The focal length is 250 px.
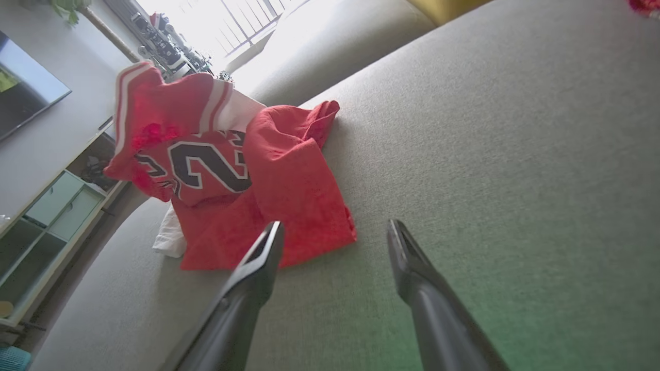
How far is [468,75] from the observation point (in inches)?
8.18

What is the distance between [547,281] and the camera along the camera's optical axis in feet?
0.350

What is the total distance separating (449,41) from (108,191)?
2.671 meters

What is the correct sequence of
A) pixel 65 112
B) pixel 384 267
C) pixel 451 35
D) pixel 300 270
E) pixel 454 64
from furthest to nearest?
pixel 65 112, pixel 451 35, pixel 454 64, pixel 300 270, pixel 384 267

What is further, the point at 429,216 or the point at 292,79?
the point at 292,79

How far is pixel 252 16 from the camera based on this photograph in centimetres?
326.9

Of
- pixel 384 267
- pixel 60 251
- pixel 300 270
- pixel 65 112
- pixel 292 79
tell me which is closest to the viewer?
pixel 384 267

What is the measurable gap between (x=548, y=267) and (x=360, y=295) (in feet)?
0.292

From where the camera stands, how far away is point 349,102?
285 mm

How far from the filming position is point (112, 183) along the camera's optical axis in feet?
6.996

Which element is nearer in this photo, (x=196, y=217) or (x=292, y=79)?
(x=196, y=217)

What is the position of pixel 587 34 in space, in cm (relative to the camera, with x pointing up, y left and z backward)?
(12.4, -18.4, -17.1)

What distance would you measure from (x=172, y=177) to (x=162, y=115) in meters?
0.055

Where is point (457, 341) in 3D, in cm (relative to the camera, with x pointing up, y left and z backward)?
(-3.1, -2.9, -5.8)

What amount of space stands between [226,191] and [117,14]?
436.1 centimetres

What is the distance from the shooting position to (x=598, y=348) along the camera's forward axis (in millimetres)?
89

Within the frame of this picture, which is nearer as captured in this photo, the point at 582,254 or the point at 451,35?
the point at 582,254

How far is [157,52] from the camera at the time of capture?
2.366m

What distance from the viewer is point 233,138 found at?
0.209 m

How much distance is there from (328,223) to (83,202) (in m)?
2.486

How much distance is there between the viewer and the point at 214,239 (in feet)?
0.653

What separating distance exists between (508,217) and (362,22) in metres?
0.591

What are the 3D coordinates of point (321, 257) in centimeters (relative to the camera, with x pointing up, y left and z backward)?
(-3.5, 0.6, -17.1)
